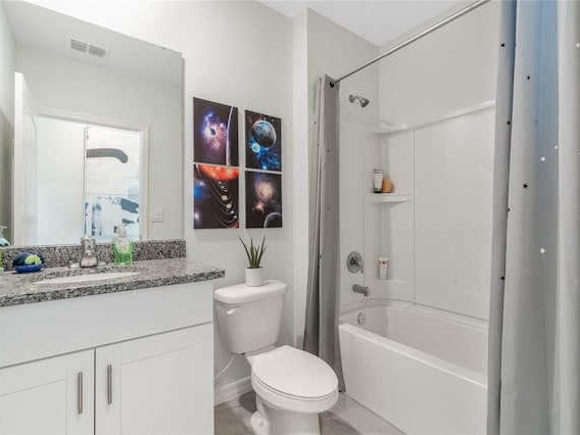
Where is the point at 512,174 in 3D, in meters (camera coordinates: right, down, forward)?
(0.75, -0.15, 1.03)

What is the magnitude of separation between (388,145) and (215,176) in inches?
62.0

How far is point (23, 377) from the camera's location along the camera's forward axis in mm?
856

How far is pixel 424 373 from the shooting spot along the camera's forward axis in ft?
4.86

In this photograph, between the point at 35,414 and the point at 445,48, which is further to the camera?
the point at 445,48

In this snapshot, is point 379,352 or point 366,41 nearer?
point 379,352

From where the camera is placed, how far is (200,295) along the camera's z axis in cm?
118

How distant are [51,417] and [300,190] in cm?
169

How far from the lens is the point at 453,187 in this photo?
219 centimetres

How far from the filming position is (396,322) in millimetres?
2391

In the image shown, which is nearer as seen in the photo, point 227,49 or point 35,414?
point 35,414

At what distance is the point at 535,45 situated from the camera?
1030mm

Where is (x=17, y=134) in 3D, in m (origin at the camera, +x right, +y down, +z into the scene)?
(-1.17, -0.36, 1.26)

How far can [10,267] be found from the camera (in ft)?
4.03

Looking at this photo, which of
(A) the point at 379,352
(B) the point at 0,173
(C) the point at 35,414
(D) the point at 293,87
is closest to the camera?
(C) the point at 35,414

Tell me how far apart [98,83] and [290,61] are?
1303mm

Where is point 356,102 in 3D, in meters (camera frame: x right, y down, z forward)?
(0.55, -0.95, 2.48)

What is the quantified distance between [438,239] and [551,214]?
1.29 meters

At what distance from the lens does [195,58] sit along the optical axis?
1.75m

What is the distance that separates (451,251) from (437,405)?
1.11 meters

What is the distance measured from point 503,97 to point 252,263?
1412mm

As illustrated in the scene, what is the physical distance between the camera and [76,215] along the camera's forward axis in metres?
1.38

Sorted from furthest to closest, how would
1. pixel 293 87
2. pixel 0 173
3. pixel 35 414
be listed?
pixel 293 87 → pixel 0 173 → pixel 35 414
